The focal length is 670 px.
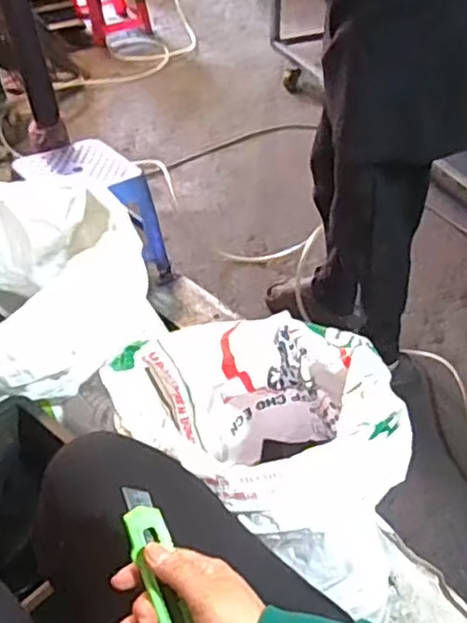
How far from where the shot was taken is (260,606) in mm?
467

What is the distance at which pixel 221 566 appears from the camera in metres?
0.50

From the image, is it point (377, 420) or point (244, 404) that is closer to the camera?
point (377, 420)

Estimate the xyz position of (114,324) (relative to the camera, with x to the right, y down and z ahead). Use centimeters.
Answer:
(-17.3, 2.3, 102.3)

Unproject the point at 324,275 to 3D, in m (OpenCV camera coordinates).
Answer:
(0.221, -0.083, 1.603)

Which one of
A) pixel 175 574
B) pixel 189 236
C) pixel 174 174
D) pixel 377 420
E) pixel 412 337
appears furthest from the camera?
pixel 174 174

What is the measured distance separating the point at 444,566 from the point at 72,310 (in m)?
0.81

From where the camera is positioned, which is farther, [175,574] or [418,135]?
[418,135]

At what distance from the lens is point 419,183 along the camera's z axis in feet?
3.62

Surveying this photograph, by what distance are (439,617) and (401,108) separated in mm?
876

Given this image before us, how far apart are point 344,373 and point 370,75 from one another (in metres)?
0.42

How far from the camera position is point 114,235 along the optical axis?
1.02 meters

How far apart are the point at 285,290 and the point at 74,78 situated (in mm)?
1453

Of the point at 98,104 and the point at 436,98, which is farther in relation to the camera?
the point at 98,104

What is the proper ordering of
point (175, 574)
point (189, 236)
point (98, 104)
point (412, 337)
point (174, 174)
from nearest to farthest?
1. point (175, 574)
2. point (412, 337)
3. point (189, 236)
4. point (174, 174)
5. point (98, 104)

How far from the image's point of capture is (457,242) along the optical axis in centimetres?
175.0

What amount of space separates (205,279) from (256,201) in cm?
36.6

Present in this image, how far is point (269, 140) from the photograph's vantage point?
2298mm

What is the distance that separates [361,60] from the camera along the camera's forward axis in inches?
36.72

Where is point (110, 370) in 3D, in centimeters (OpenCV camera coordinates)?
(-16.3, 8.3, 92.6)

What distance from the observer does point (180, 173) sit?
2.22m

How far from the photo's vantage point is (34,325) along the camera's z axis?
0.95 m

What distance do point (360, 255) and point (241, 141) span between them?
121.9 centimetres
